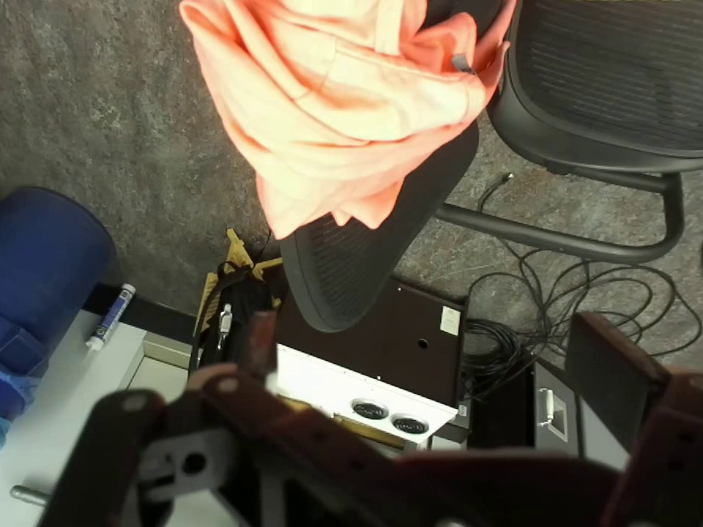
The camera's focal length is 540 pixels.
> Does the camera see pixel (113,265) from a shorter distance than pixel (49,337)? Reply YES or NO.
NO
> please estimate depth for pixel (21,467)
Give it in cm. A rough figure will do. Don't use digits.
One hundred eighty-three centimetres
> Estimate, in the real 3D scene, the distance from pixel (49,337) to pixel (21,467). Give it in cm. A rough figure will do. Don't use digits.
Forty-nine centimetres
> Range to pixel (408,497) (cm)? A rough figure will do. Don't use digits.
Eight centimetres
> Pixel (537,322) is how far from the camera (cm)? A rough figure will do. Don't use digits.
Two hundred six centimetres
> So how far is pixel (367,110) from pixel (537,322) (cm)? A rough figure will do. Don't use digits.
One hundred ninety centimetres
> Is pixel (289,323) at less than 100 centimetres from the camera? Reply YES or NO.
NO
